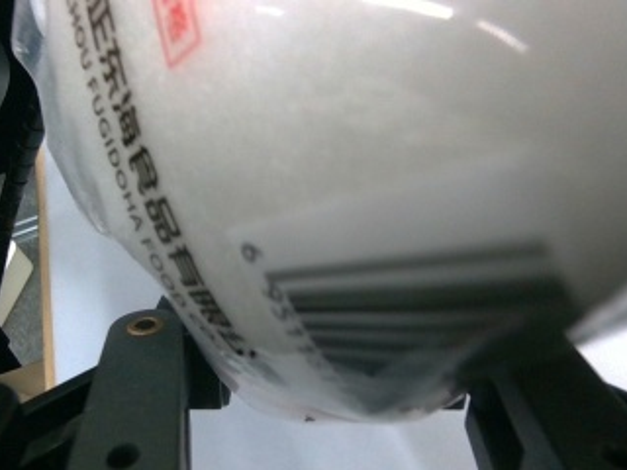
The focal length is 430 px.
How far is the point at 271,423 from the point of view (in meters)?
0.161

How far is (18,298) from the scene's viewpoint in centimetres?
111.5

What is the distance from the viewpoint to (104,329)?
0.190m

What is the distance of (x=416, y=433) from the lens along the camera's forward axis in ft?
0.513

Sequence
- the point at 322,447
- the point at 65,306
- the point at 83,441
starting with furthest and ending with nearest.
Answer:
the point at 65,306, the point at 322,447, the point at 83,441

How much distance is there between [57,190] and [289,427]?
203mm

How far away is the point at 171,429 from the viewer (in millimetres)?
54

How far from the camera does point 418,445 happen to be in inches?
6.06

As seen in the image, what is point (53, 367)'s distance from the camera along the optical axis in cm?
18.3

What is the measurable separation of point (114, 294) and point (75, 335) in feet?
0.083

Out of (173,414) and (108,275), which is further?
(108,275)

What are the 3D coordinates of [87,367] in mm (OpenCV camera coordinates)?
(-100, 59, 179)

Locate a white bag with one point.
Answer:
(369, 165)

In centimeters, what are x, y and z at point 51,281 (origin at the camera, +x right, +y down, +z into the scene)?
(-13.7, 2.4, 21.1)

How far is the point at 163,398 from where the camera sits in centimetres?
5.9

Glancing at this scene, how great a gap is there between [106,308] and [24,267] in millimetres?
1116

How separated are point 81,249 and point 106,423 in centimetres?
19.4

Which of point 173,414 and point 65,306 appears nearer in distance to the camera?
point 173,414
